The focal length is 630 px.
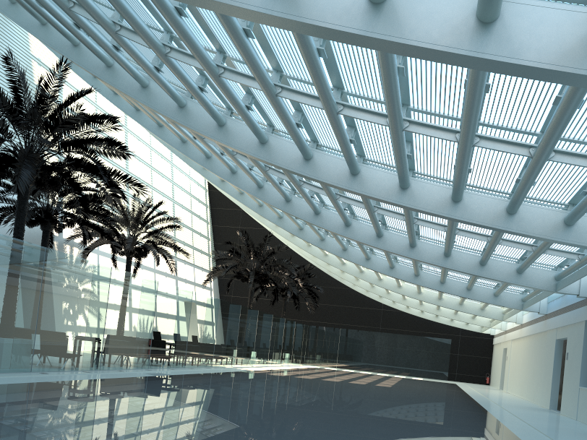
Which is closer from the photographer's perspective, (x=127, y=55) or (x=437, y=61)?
(x=437, y=61)

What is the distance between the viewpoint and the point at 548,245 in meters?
12.9

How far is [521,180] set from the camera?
958 centimetres

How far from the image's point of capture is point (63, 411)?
7888 millimetres

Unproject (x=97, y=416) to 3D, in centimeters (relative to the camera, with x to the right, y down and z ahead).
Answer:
(-253, 251, 777)

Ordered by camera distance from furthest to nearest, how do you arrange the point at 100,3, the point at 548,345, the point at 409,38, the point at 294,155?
the point at 548,345 → the point at 294,155 → the point at 100,3 → the point at 409,38

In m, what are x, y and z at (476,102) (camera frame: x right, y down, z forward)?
(2.01, -1.26, 7.33)

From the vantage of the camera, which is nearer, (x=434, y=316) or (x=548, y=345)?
(x=548, y=345)

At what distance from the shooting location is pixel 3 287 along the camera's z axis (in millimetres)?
11848

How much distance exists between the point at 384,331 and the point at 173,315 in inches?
960

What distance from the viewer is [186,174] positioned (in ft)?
139

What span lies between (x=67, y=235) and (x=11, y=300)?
14652 mm

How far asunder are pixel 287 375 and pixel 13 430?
19.1 m

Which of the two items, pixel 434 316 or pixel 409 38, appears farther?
pixel 434 316

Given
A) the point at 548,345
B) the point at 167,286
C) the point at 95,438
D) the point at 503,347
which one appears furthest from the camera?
the point at 503,347

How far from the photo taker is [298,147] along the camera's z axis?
38.3 feet

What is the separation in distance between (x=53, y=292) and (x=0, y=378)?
9.06 ft

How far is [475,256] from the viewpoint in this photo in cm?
1723

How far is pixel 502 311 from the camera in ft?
92.4

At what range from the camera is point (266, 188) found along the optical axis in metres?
18.9

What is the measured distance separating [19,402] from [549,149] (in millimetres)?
7652

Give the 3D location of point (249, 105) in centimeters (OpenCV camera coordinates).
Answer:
(-77, -195, 1139)

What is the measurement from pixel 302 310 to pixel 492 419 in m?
29.3
